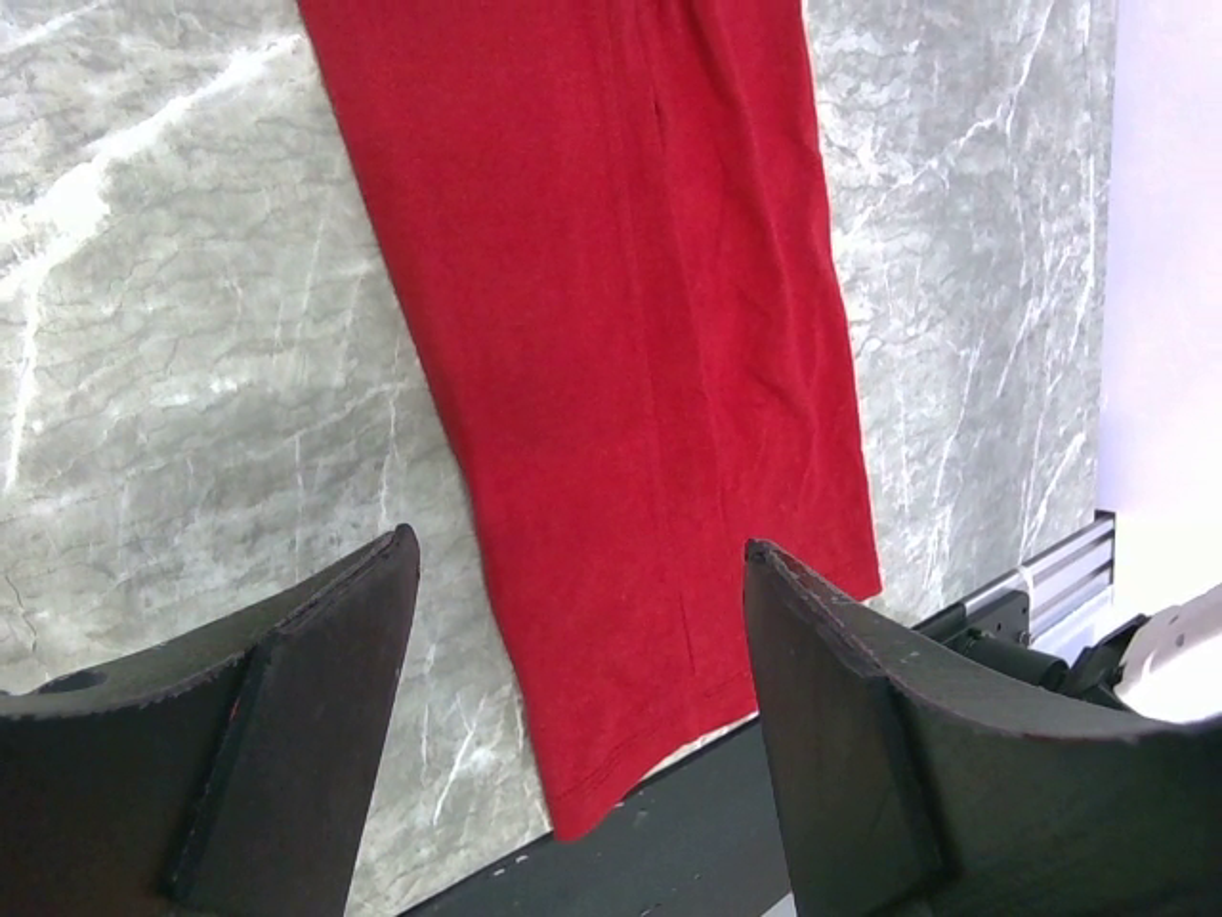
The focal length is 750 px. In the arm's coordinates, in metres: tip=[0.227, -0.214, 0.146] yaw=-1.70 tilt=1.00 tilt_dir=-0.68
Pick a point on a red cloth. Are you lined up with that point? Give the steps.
Red cloth: at (592, 172)
Where the gripper would land, going straight down: (343, 487)
Error right in the image ≈ 0.094 m
Error up in the image ≈ 0.119 m
Image right, in the arm's axes = (cos(yaw), sin(yaw)) = (cos(-1.70), sin(-1.70)) = (-0.129, -0.992)
Image up, in the arm's axes = (-sin(yaw), cos(yaw)) = (0.992, -0.129)
Move = error right × image right + error up × image up = 0.094 × (-0.129, -0.992) + 0.119 × (0.992, -0.129) = (0.106, -0.109) m
Goal = tip + move = (0.227, -0.214) + (0.106, -0.109) = (0.333, -0.323) m
Length of the move = √(0.106² + (-0.109)²) = 0.152 m
Lined up (within 0.02 m)? 0.152 ≥ 0.02, so no
